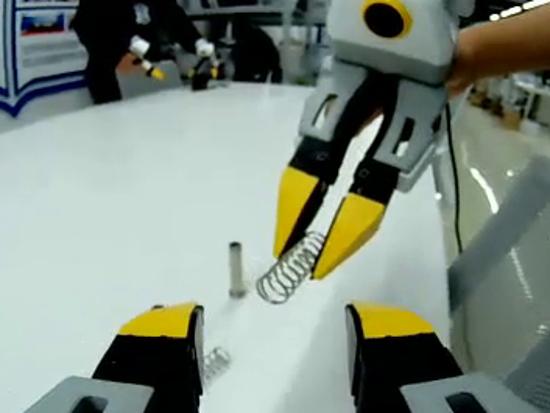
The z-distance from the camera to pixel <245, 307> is 29.5 cm.
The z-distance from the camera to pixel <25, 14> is 141.8 cm.
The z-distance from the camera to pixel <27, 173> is 51.8 cm.
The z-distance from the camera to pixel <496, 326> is 23.4 cm.
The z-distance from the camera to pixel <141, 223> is 41.1 cm.
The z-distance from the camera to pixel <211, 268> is 34.3 cm.
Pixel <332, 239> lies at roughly 16.1 cm from the camera.
